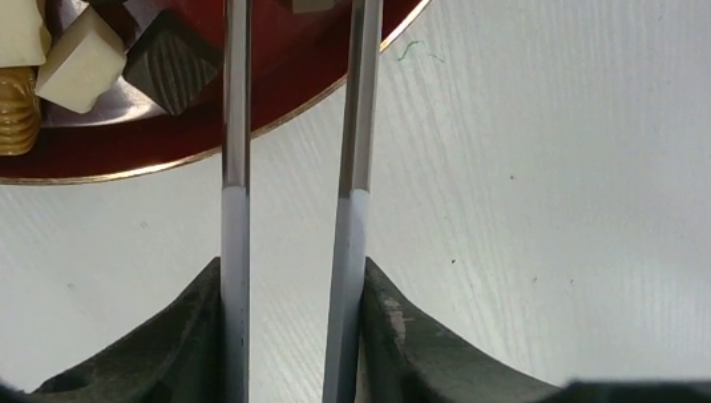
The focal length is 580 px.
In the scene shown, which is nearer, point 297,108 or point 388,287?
point 388,287

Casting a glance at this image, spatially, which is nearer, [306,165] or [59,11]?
[59,11]

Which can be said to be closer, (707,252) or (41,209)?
(41,209)

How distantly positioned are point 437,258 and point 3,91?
18.8cm

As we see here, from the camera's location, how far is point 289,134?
0.221 meters

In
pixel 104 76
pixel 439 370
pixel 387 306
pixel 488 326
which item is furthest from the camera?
pixel 488 326

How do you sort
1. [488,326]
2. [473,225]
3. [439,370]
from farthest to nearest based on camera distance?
[488,326] > [473,225] > [439,370]

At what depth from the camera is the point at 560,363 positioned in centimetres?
32.6

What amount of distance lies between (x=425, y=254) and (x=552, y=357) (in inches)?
4.31

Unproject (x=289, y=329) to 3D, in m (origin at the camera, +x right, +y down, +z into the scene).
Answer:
(-0.032, 0.060, 0.270)

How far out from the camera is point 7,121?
6.52 inches

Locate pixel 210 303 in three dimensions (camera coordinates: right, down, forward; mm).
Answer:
(-27, 19, 105)

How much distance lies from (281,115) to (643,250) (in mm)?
205

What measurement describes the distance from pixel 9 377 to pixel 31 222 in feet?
0.275

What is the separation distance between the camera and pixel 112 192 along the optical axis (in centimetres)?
21.5

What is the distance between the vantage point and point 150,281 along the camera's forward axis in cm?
23.9

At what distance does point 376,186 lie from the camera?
0.242 m

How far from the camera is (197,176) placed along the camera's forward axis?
221 millimetres

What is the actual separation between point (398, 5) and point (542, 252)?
151 mm

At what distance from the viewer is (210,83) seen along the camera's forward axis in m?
0.198

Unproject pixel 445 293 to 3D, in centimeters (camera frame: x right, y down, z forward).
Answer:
(4.2, 4.4, 28.1)

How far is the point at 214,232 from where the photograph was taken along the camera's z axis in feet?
0.770

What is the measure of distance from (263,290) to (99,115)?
0.346ft
